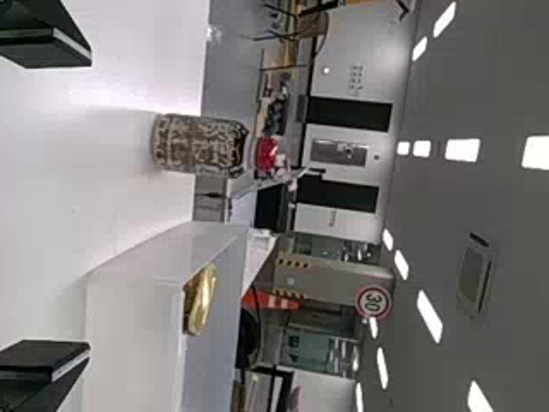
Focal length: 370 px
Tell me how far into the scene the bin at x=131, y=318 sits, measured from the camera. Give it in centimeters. Depth: 31.6 cm.
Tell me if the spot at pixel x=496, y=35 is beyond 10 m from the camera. Nope.
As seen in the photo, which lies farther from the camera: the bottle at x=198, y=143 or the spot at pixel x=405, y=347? The spot at pixel x=405, y=347 is deeper.
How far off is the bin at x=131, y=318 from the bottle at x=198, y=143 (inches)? Around 7.3 in, point to point.
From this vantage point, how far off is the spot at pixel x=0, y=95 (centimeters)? It's 21.8 cm away.
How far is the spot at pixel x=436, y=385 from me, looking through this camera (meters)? 4.752 m or so.
